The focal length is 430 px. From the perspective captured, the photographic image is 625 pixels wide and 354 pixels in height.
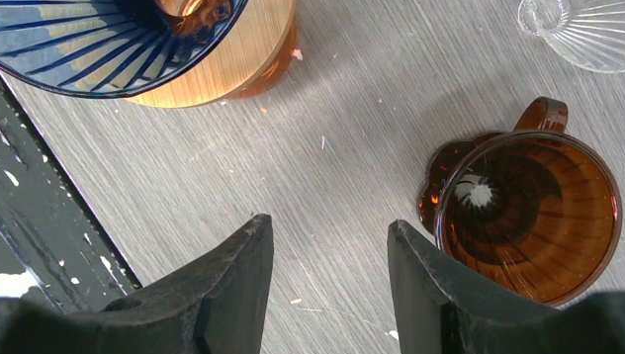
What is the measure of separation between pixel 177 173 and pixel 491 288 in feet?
0.91

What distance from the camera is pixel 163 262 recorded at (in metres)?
0.33

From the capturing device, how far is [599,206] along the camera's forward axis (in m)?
0.23

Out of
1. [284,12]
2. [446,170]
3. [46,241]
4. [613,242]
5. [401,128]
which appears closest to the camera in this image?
[284,12]

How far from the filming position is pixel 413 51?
30.0cm

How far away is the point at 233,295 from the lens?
0.09 meters

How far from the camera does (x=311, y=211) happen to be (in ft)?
1.05

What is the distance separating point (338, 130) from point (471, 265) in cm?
13.0

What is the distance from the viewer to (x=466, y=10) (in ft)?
0.96

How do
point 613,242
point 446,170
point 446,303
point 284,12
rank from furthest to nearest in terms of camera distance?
point 446,170
point 613,242
point 284,12
point 446,303

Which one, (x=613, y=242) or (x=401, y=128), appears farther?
(x=401, y=128)

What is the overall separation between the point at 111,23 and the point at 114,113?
0.568 feet

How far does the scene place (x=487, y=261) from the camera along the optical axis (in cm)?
27.2

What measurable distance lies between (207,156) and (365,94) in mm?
124

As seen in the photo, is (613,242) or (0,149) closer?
(613,242)

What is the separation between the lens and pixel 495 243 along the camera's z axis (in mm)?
286

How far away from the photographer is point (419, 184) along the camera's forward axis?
0.31 metres

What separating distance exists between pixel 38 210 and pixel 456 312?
13.73 inches

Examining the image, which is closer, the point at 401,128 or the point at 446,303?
the point at 446,303

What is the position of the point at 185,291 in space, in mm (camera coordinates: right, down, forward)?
(-25, 22, 85)

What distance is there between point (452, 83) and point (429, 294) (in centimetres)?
25.1

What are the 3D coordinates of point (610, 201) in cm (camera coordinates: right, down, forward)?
(16.7, 1.4, 22.8)

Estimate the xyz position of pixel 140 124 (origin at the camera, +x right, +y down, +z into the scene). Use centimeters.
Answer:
(-12.4, -3.9, 31.8)
